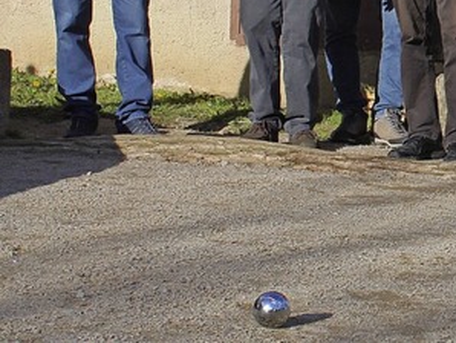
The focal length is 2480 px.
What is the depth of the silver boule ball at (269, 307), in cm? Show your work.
Endpoints: (252, 309), (290, 309)
Actual span ≈ 11.5 cm
Span in the image = 290 - 252 = 38 px
Depth = focal length · actual span / span in the image = 2480 · 11.5 / 38 = 750.5 cm
